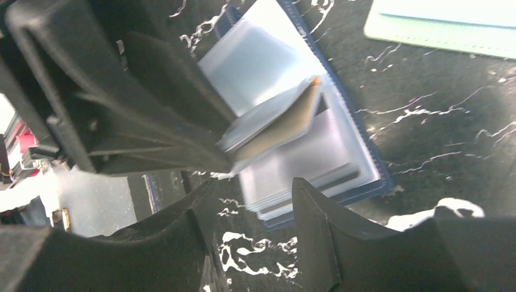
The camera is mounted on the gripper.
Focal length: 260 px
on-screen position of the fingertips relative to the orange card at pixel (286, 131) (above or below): below
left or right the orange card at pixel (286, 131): right
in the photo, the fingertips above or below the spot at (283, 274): above
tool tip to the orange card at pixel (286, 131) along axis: 0.017 m
